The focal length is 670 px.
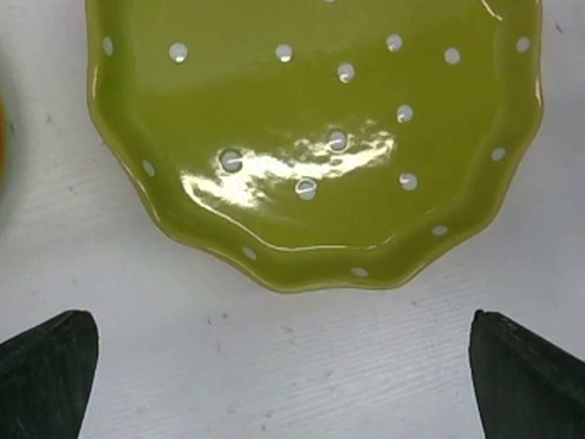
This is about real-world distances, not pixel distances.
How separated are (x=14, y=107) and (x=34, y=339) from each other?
19.5 cm

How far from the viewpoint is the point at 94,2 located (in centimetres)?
25.5

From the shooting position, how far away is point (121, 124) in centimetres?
25.9

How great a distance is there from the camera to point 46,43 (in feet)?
0.95

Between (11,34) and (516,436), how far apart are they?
263 millimetres

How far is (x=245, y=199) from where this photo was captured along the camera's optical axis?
0.898 ft

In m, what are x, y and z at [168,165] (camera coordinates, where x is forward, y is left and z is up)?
(0.266, 0.049, 0.021)

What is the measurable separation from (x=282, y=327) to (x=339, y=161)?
0.08 metres

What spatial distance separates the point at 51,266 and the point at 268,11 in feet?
0.47

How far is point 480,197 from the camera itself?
28.7 centimetres

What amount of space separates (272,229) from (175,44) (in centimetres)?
8.3

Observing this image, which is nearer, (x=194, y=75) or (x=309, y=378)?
(x=194, y=75)

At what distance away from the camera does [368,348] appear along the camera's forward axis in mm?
317

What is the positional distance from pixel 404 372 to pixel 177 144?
0.15 meters

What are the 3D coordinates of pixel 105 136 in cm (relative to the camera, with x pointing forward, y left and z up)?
(25.2, 7.0, 3.1)

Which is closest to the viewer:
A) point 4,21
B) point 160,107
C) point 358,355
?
point 160,107

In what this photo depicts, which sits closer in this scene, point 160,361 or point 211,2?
point 211,2

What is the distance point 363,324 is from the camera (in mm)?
316

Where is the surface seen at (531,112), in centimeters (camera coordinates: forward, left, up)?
(28.8, -10.4, 4.6)

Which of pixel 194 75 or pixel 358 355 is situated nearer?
pixel 194 75

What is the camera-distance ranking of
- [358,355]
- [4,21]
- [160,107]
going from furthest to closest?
1. [358,355]
2. [4,21]
3. [160,107]

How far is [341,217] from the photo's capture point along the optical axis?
282 mm

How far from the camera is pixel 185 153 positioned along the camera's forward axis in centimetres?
26.9
